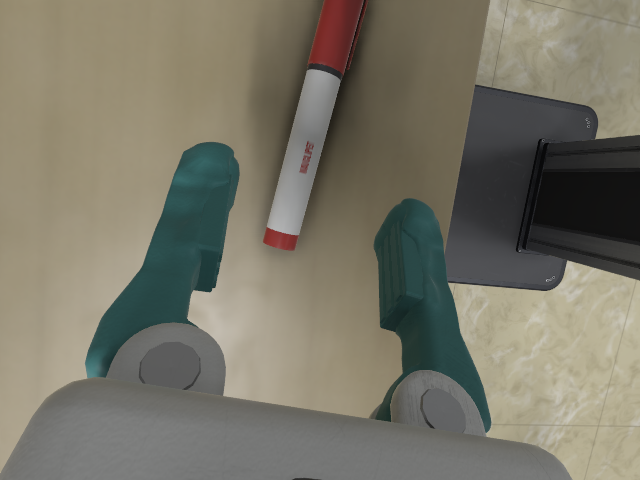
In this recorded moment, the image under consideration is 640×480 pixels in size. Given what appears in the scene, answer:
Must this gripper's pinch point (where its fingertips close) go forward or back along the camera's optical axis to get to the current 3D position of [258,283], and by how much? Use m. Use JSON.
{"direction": "forward", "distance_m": 0.083}

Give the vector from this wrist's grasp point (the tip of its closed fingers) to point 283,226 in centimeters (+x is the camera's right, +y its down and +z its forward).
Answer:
(-1.5, 0.5, 6.3)

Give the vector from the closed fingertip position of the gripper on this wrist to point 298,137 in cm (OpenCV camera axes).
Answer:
(-0.8, -3.7, 5.9)

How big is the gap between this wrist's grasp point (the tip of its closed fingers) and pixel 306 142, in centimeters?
6.7

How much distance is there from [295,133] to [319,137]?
0.46 inches

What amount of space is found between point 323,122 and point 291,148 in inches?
0.77

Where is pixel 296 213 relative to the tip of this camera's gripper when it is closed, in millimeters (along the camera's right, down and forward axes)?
(-9, -1, 64)

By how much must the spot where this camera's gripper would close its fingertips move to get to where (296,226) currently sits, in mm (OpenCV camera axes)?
(-9, 5, 66)

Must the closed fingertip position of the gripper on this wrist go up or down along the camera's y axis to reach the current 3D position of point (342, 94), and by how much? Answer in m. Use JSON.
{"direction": "up", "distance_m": 0.063}

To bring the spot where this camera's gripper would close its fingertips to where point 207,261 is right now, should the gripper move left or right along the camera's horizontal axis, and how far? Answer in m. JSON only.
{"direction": "left", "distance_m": 0.023}

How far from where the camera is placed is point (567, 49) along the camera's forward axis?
102.0 cm

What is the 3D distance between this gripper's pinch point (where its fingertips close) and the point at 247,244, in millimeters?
88

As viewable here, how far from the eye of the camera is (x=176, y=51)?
180 mm

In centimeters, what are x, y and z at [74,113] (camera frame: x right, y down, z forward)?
(-11.5, -5.9, 17.8)

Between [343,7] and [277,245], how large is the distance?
11.3 cm

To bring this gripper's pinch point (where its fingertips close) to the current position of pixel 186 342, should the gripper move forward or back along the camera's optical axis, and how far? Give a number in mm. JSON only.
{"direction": "back", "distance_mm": 57}

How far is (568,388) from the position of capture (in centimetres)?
121.2

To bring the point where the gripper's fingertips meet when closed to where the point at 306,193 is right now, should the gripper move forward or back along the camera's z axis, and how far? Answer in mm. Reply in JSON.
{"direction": "forward", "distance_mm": 65}

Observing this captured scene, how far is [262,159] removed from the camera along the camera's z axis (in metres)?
0.195

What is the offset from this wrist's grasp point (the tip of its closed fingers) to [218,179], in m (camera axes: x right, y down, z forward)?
(-0.024, -0.004, -0.022)
